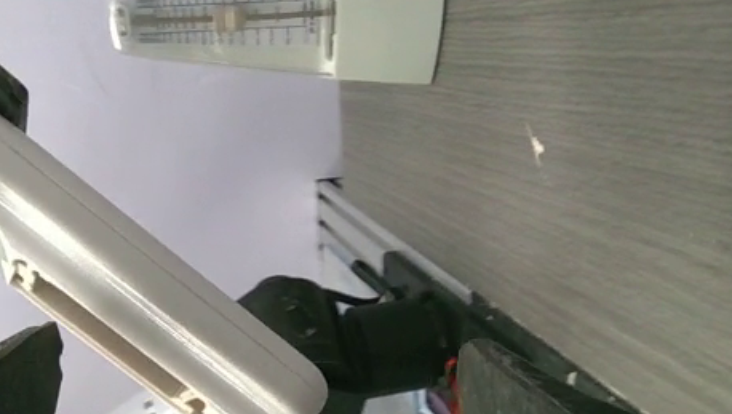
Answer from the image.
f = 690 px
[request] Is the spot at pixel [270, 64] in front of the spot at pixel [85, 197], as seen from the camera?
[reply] nope
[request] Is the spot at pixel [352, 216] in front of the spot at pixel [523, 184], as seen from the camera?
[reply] nope
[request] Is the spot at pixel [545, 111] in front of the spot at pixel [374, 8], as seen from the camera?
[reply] yep
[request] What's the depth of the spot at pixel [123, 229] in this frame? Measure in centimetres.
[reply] Close to 14.3 centimetres.
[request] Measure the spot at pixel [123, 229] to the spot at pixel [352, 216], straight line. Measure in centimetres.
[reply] roughly 51.1 centimetres
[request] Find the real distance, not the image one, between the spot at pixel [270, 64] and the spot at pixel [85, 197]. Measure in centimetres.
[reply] Approximately 31.1 centimetres.
